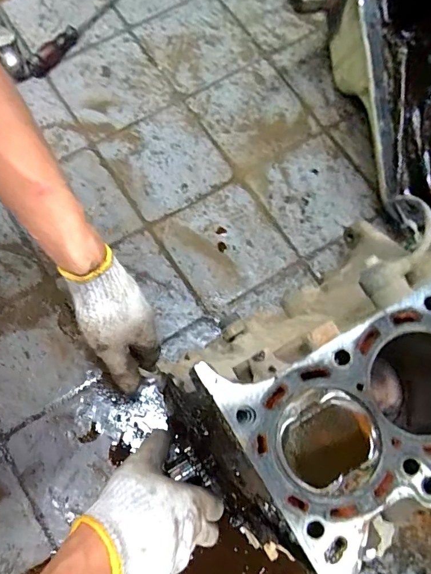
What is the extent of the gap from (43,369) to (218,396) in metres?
0.32

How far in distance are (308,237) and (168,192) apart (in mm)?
206

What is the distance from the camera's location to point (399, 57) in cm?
64.8

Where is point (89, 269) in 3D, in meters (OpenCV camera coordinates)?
(-0.115, -0.012, 0.365)

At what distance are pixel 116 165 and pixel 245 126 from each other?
20.2 cm

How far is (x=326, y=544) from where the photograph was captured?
236mm

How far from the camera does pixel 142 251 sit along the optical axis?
1.890 feet

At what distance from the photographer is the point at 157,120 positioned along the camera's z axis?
66.6 centimetres

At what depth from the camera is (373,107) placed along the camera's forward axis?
607mm

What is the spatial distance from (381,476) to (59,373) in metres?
0.38

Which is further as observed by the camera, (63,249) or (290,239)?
(290,239)

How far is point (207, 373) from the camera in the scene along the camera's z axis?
25.9 cm

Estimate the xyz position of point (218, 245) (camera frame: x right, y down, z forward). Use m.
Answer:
(-0.003, -0.047, 0.602)

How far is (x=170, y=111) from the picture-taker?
0.68 metres

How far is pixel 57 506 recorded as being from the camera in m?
0.41

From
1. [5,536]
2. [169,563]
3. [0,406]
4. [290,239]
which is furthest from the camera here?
[290,239]

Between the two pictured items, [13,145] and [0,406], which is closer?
[13,145]

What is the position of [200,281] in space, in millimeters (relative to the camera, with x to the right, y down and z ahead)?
(-25, 1, 572)

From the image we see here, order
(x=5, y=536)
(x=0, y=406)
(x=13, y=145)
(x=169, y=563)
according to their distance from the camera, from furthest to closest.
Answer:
1. (x=0, y=406)
2. (x=5, y=536)
3. (x=13, y=145)
4. (x=169, y=563)

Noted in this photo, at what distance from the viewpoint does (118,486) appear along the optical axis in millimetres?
309

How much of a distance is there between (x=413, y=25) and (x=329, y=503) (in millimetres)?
708

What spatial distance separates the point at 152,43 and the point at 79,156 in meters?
0.23

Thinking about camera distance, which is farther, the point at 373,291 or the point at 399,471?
the point at 373,291
